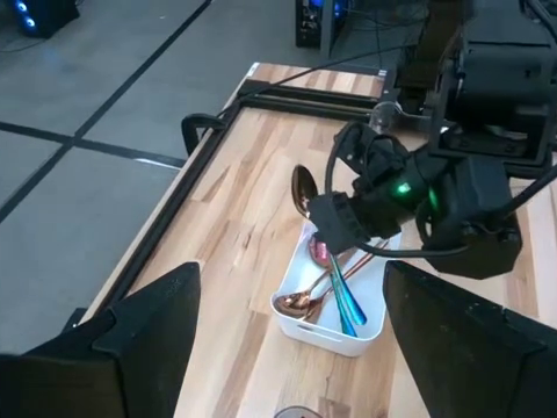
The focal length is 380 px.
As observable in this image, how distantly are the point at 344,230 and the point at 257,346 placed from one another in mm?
264

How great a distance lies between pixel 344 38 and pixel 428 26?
2163mm

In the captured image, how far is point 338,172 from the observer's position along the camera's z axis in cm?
73.3

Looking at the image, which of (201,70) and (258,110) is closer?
(258,110)

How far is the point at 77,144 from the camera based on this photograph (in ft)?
7.246

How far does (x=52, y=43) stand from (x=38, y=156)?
150.7 cm

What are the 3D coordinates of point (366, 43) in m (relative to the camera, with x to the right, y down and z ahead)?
(0.566, -1.072, 2.460)

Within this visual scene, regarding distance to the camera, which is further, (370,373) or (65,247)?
(65,247)

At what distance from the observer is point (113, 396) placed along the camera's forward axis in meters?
0.055

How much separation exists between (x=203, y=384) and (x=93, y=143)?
209.4 cm

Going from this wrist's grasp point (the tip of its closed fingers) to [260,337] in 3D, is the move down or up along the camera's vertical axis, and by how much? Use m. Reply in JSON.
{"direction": "down", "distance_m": 0.160}

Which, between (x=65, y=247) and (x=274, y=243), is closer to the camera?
(x=274, y=243)

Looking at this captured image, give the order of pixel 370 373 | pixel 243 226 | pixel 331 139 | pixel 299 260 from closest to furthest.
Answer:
pixel 370 373 < pixel 299 260 < pixel 243 226 < pixel 331 139

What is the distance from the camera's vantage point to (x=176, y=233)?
65.2 cm

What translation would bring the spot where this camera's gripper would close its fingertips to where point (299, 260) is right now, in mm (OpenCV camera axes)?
(27, 60, 472)

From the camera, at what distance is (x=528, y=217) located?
2.093ft

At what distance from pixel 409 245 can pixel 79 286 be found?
58.11 inches

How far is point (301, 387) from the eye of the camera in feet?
1.577

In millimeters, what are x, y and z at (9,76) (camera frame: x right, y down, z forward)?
(-2059, -1019, 2777)

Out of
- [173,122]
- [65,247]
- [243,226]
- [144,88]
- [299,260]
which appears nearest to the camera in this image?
[299,260]

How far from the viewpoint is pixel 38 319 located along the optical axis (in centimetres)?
149.1

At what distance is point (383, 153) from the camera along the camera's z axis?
0.360 meters

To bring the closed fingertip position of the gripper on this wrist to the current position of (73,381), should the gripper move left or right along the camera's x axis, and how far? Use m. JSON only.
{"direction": "left", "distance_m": 0.031}

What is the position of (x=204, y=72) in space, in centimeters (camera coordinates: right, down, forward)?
(-52.6, -97.1, 266.0)

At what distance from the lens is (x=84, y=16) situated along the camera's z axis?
11.186ft

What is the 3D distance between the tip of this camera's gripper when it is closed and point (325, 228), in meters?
0.238

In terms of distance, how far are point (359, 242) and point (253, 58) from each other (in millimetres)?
2663
